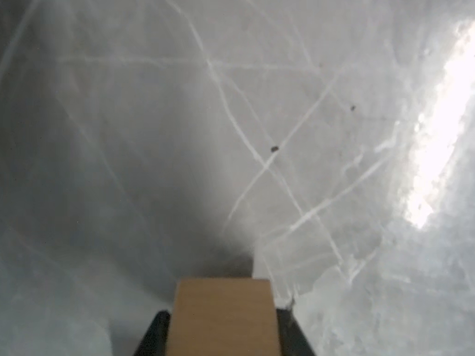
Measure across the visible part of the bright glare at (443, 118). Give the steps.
Physical size ≈ 1.1 cm
Edge pixels: (425, 112), (462, 125)
Size in pixels = √((462 - 425)² + (125 - 112)²) = 39 px
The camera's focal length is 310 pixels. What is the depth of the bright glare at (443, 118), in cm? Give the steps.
Depth = focal length · physical size / size in pixels = 310 · 1.1 / 39 = 8.7 cm
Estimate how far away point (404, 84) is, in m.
0.08
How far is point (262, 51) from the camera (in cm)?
8.2
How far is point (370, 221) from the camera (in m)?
0.10
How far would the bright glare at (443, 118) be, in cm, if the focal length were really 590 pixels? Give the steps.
Depth = focal length · physical size / size in pixels = 590 · 1.1 / 39 = 16.6 cm
